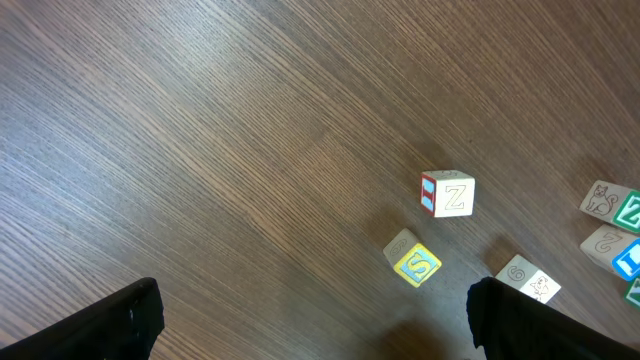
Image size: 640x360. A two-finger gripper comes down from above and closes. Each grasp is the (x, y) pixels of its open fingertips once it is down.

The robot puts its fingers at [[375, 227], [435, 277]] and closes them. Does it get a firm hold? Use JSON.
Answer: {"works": true}

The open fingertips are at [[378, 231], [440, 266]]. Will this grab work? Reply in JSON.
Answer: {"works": true}

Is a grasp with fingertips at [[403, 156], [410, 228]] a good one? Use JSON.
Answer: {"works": false, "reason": "slips"}

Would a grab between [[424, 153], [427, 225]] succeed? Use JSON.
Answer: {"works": true}

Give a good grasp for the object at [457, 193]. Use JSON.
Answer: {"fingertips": [[438, 230], [449, 143]]}

